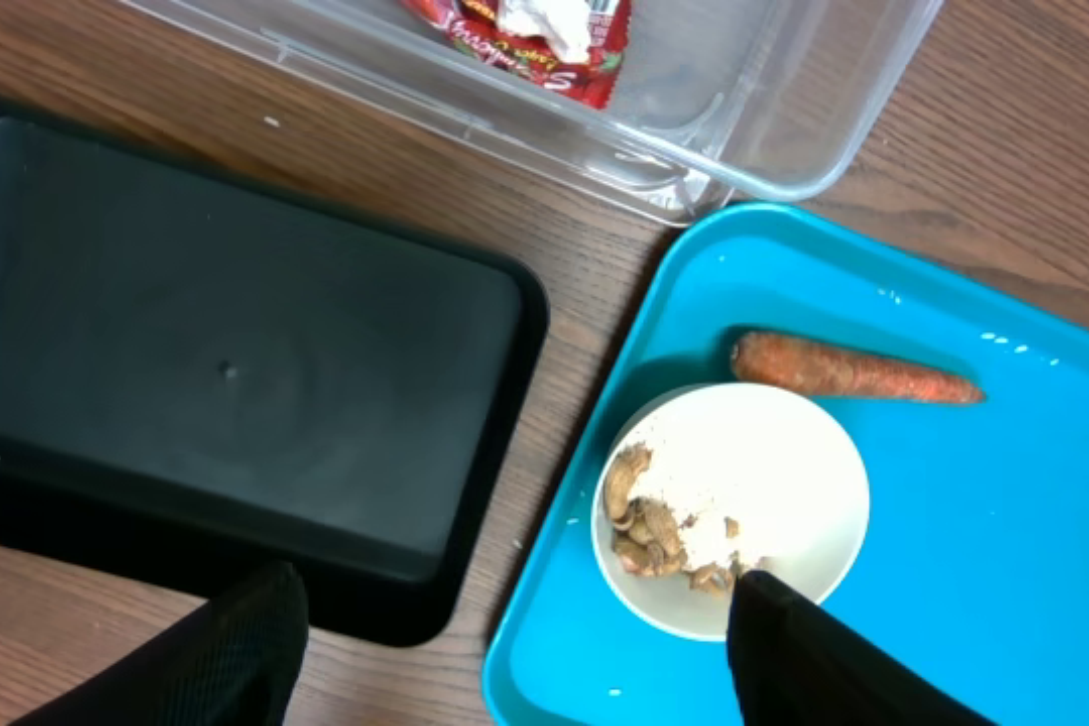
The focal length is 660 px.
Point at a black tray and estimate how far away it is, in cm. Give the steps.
Pixel: (202, 376)
Endpoints: (99, 567), (224, 173)
Size in pixels = √((224 - 99)² + (567 - 173)²) = 413 px
Actual size ≈ 18.9 cm
Depth = focal length · actual size / size in pixels = 660 · 18.9 / 413 = 30.2 cm
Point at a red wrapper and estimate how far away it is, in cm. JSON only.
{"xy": [525, 57], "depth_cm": 25.0}
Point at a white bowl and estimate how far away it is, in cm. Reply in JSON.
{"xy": [785, 444], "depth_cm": 29.6}
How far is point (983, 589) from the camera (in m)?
0.342
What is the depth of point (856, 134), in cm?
19.2
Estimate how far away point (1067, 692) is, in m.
0.357
